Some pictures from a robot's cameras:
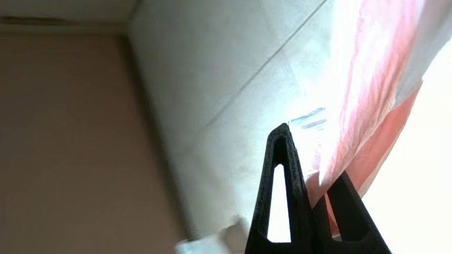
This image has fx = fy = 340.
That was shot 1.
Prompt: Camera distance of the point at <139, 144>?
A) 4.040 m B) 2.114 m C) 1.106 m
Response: C)

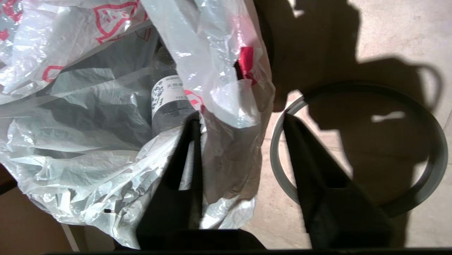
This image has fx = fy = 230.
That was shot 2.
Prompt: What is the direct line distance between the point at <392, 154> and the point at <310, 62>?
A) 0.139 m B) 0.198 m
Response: B)

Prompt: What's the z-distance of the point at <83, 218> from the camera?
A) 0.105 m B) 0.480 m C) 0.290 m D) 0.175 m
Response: D)

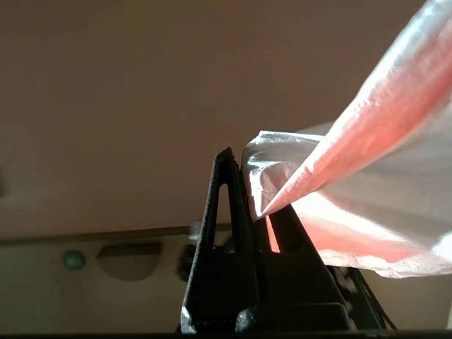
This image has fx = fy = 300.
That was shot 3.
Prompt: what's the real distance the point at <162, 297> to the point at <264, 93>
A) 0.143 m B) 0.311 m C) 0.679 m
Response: C)

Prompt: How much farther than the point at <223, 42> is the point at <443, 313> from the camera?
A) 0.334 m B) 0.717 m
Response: A)

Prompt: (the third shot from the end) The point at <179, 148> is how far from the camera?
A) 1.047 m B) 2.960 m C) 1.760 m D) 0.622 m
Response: A)

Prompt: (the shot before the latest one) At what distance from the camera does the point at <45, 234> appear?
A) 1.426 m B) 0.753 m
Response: B)

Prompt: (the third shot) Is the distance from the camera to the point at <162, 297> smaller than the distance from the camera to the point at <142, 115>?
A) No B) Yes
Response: A)

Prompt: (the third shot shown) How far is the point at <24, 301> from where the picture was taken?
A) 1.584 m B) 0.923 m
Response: B)

